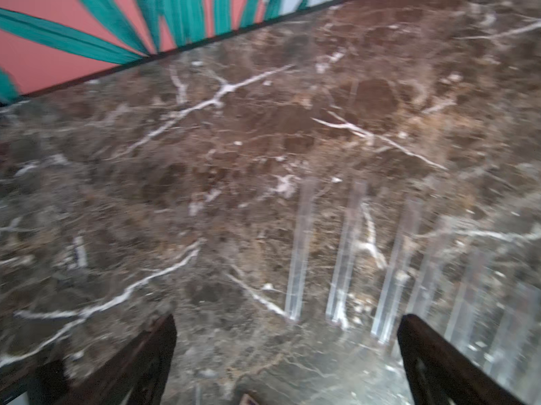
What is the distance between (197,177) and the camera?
30.4 cm

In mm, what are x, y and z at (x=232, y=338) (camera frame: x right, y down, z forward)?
(-40, 137, 250)

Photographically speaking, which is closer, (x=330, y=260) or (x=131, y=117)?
(x=330, y=260)

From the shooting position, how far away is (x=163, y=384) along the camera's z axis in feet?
0.302

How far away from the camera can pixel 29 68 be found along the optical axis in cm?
36.6

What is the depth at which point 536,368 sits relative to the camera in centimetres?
20.4

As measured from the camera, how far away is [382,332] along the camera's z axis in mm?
229

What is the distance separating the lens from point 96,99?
1.183 feet

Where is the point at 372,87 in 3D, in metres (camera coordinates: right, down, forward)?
(0.141, -0.149, 0.301)

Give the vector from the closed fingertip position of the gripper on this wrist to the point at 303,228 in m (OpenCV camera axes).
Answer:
(0.034, -0.020, 0.170)

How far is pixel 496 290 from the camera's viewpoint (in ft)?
0.733

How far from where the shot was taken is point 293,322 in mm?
245

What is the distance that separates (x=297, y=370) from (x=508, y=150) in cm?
34.1

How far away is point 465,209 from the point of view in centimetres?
24.7

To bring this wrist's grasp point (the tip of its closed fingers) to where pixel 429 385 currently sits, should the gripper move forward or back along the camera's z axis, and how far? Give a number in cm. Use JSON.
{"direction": "back", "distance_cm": 1.8}

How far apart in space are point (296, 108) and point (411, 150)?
157 mm

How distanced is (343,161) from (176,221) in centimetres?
22.1

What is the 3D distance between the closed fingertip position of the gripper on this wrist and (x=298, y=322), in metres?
0.166

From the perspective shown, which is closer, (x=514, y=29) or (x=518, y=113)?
(x=518, y=113)

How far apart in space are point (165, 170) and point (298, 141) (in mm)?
181

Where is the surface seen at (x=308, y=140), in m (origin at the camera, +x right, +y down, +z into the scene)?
(0.051, -0.076, 0.295)

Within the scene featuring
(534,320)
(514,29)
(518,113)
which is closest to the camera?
(534,320)

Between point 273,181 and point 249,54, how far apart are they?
196 mm

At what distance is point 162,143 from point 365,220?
0.935 feet

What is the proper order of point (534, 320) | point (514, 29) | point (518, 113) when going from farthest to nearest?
1. point (514, 29)
2. point (518, 113)
3. point (534, 320)

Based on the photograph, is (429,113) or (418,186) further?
(429,113)

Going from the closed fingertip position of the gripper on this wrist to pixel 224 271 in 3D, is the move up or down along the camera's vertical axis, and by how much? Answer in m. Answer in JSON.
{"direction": "down", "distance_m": 0.026}
